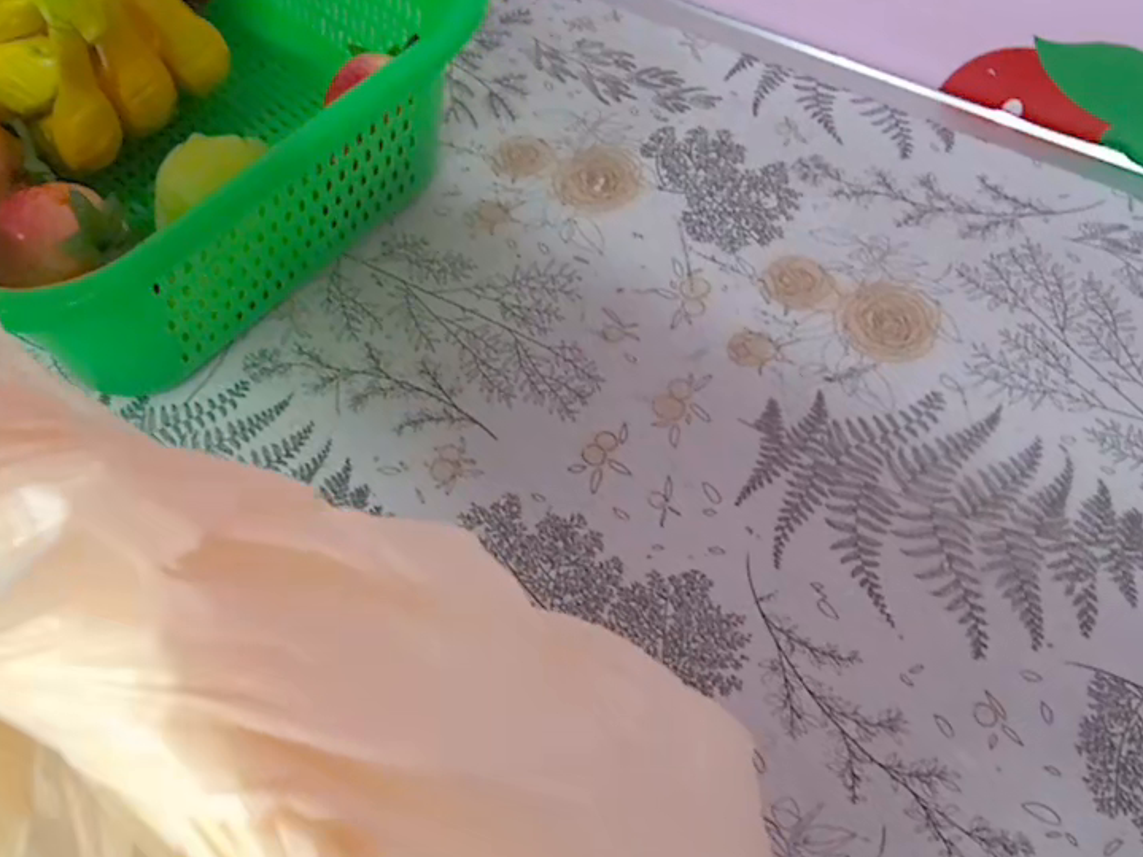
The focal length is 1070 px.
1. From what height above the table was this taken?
about 357 millimeters
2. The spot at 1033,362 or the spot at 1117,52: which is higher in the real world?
the spot at 1117,52
